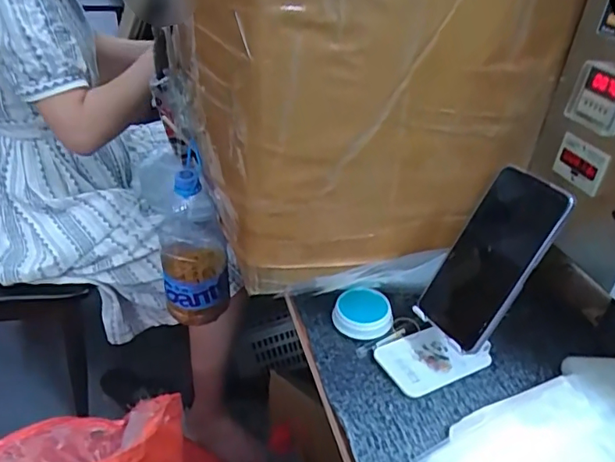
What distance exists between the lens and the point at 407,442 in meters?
0.447

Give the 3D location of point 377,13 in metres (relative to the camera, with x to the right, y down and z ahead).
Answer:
(0.058, -0.181, 0.438)

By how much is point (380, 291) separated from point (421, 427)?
153 mm

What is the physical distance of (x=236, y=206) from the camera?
58.1cm

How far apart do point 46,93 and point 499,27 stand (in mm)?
707

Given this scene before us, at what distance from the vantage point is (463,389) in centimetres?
49.5

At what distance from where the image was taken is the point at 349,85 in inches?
18.74

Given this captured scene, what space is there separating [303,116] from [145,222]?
607 mm

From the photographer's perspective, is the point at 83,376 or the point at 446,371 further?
the point at 83,376

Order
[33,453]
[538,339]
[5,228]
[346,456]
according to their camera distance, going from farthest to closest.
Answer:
[5,228], [33,453], [538,339], [346,456]

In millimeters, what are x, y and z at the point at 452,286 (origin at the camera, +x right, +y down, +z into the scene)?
(136, 52, 492)

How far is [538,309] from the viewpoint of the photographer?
0.591 metres

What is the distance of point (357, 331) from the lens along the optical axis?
1.773ft

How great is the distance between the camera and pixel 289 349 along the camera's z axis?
1.272 metres

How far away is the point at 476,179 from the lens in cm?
54.6

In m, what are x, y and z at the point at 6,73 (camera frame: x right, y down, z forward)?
(-0.510, -0.266, 0.889)

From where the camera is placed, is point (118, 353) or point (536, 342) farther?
point (118, 353)

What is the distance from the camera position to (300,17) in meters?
0.458

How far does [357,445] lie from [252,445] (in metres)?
0.753

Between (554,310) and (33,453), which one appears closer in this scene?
(554,310)

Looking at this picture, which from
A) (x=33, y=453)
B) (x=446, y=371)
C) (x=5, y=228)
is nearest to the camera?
(x=446, y=371)

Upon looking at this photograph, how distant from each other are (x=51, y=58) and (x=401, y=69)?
643 mm

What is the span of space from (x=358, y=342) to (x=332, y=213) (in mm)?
134
